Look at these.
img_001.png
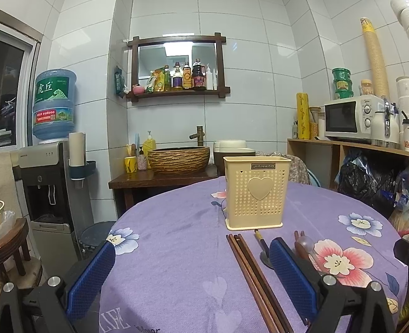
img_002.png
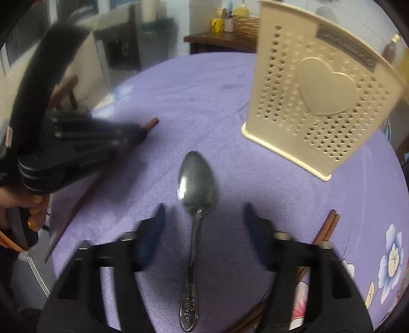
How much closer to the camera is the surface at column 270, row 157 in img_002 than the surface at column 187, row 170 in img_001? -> 876 mm
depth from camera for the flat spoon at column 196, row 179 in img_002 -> Roughly 134 mm
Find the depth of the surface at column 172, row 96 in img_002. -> Roughly 235 mm
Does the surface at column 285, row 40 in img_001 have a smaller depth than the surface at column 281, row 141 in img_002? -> Nope
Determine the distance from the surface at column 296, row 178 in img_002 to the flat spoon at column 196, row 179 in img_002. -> Roughly 114 mm
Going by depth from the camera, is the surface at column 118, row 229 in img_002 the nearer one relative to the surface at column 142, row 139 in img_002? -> Yep
